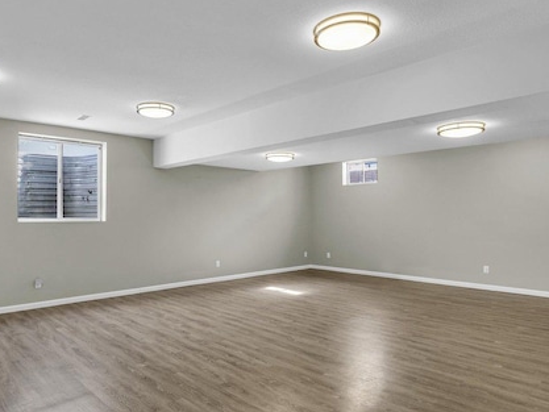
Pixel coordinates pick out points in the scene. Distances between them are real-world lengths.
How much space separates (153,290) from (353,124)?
447cm

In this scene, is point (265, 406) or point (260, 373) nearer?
point (265, 406)

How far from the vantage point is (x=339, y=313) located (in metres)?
5.24

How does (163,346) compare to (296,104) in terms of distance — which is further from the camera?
(296,104)

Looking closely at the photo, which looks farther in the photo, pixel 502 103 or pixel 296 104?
pixel 296 104

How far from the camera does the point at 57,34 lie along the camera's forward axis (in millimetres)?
2727

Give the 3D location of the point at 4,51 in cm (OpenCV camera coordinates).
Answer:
(-224, -128, 294)

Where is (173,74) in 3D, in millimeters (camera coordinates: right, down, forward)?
(-987, -1267, 3596)

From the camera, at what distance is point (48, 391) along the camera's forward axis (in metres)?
2.68

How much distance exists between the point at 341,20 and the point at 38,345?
404cm

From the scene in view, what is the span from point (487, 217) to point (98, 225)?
6.75m

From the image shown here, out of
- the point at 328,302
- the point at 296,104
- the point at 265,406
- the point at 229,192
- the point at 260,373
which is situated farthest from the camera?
the point at 229,192

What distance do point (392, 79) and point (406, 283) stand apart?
16.4 feet

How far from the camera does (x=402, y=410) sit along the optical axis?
8.68ft

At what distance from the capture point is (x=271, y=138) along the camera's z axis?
476 cm

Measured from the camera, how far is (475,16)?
111 inches

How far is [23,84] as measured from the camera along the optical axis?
3681mm

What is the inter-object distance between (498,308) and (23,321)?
21.0 feet

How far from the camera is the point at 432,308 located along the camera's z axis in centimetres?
564

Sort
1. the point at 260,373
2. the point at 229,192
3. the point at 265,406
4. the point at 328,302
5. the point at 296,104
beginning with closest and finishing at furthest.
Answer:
the point at 265,406
the point at 260,373
the point at 296,104
the point at 328,302
the point at 229,192

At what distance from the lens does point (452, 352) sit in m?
3.86

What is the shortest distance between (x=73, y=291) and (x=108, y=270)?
626 millimetres

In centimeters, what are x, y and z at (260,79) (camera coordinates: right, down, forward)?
(-16, -127, 384)
